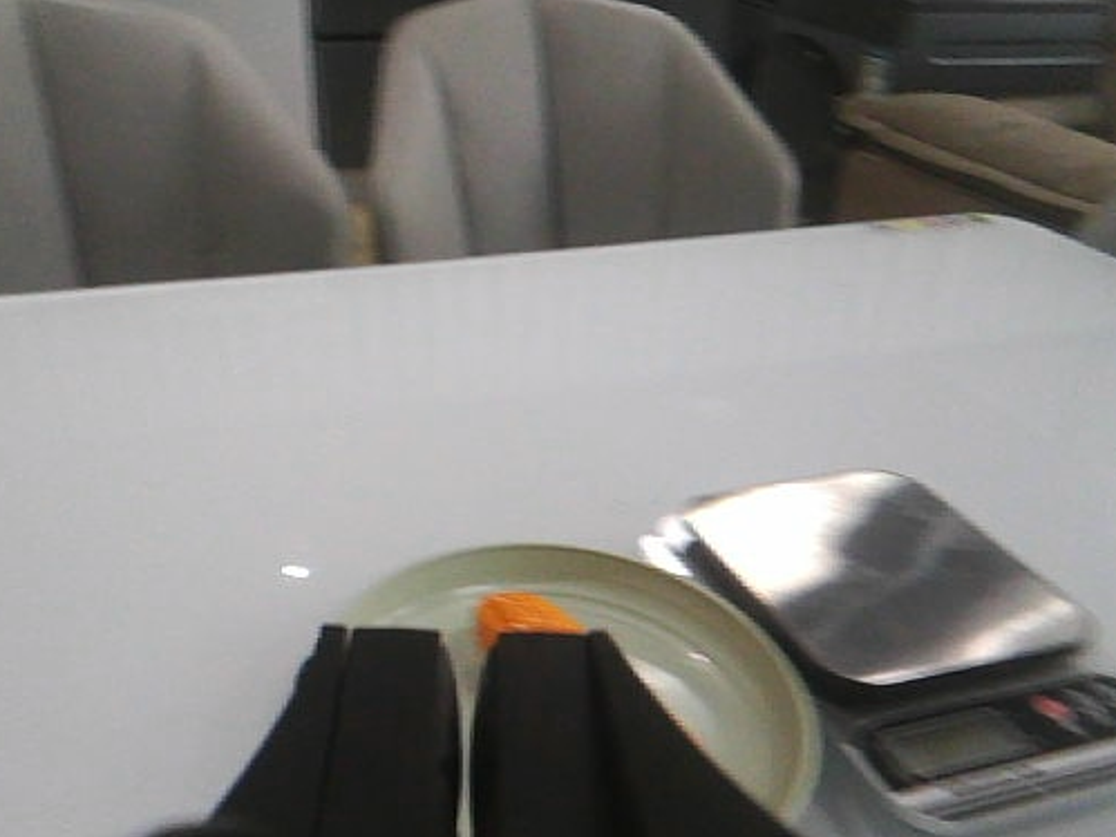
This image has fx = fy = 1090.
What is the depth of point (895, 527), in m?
0.533
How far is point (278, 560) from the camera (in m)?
0.562
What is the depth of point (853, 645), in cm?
45.4
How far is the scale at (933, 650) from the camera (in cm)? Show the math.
Actual span ≈ 19.9 cm
Edges: (769, 483), (1075, 800)
Span in the image = sqrt((1075 - 769)^2 + (800 - 483)^2) = 441 px
Depth = focal length * actual span / span in the image = 1090 * 19.9 / 441 = 49.2 cm
